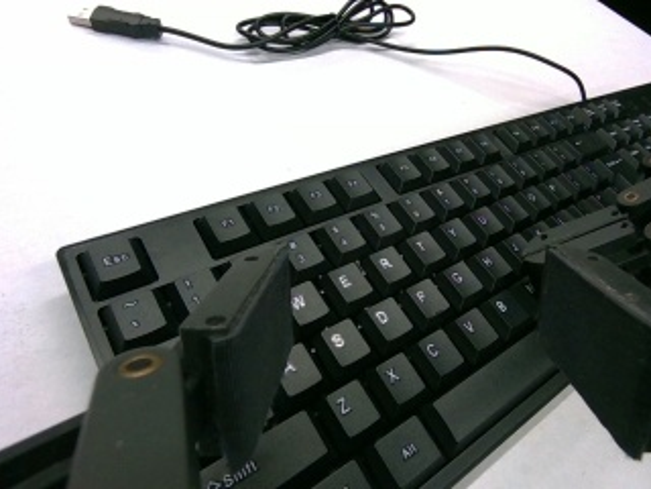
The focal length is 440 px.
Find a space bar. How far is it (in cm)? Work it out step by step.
Pixel: (477, 402)
Edges: (476, 373), (505, 412)
Apparent size = √((505 - 476)² + (412 - 373)²) = 49 px
Real size ≈ 1.6 cm
Depth = focal length · real size / apparent size = 440 · 1.6 / 49 = 14.4 cm
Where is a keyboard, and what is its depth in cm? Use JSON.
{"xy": [420, 371], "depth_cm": 15.4}
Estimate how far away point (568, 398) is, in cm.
18.2
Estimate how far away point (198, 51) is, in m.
0.26
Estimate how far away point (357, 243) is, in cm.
17.3
